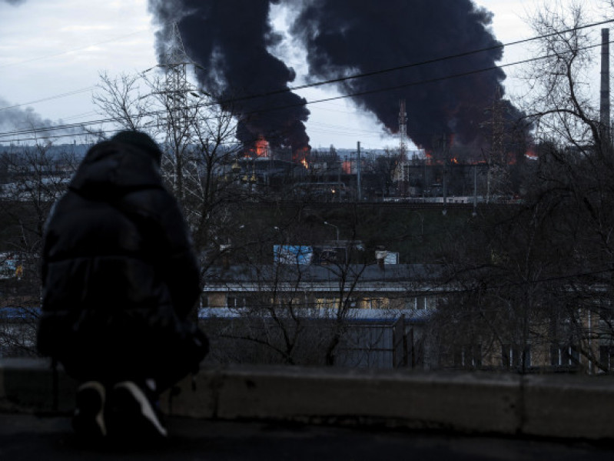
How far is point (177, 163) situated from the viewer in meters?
20.1

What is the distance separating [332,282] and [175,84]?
34.3 feet

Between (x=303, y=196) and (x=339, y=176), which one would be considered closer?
(x=303, y=196)

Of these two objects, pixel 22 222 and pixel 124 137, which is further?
pixel 22 222

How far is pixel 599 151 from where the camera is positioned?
19.2 metres

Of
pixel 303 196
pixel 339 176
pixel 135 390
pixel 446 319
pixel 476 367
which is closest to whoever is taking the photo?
pixel 135 390

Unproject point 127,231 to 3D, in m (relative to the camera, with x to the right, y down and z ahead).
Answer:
(-0.81, 0.00, 3.04)

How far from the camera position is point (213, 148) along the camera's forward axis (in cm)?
2020

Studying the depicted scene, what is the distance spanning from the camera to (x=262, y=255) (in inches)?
803

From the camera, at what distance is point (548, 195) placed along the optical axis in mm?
19977

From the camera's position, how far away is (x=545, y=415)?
3.43 m

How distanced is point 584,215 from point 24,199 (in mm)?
17473

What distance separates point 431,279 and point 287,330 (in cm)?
689

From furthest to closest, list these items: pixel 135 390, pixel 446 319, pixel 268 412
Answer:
pixel 446 319 → pixel 268 412 → pixel 135 390

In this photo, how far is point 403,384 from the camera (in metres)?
3.62

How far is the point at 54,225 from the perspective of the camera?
3143 mm

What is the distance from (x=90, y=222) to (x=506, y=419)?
7.53 ft

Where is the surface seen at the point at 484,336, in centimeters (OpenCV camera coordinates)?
(464, 277, 1748)

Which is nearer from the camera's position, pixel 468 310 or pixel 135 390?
pixel 135 390

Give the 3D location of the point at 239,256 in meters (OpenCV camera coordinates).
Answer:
(-2.02, 0.78, 20.19)

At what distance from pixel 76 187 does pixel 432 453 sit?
2.13m

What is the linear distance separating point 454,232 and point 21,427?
109ft

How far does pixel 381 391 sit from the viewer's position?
3654 millimetres
